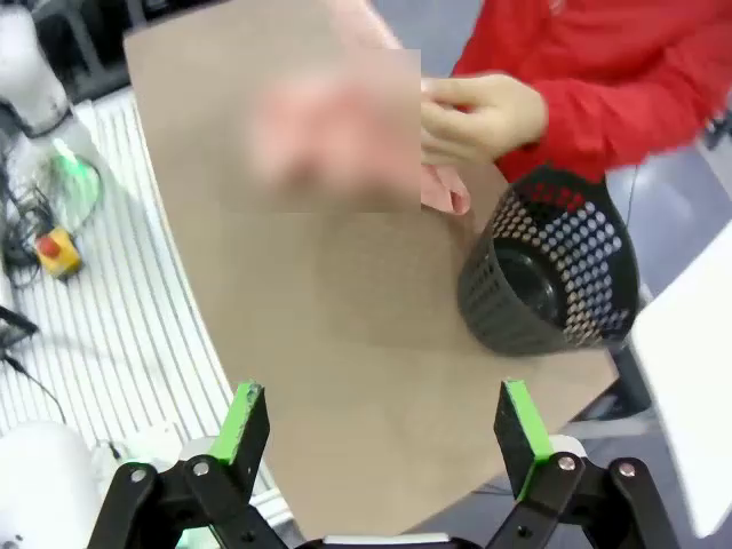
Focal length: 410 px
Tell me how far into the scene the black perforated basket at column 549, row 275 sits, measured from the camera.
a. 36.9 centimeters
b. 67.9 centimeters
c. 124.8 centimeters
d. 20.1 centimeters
b
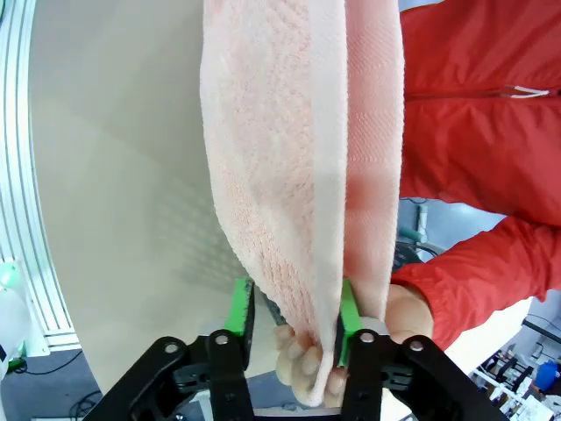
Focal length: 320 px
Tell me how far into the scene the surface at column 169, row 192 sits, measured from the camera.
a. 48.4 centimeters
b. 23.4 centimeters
a
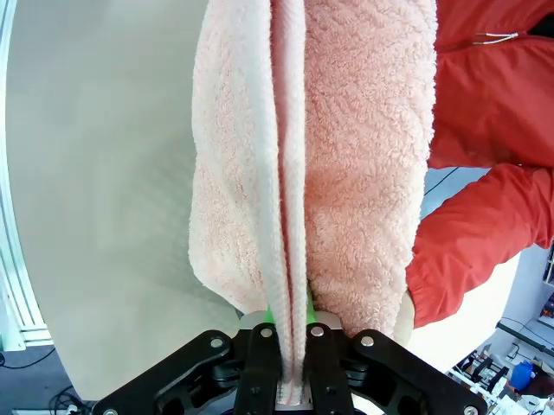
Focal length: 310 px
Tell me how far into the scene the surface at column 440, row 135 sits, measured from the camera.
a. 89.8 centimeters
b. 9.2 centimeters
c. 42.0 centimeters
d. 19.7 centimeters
c
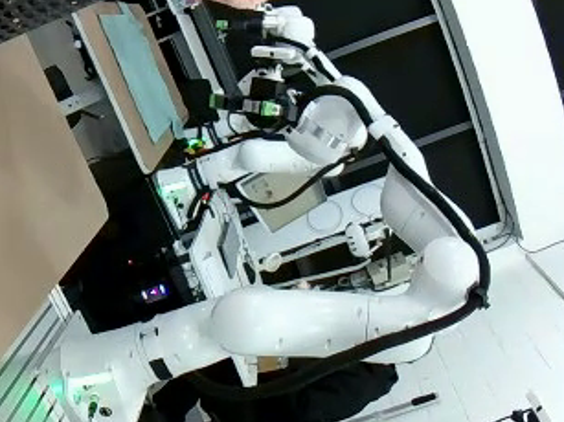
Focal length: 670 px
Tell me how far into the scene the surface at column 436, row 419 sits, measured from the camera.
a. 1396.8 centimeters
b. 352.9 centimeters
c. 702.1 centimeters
b
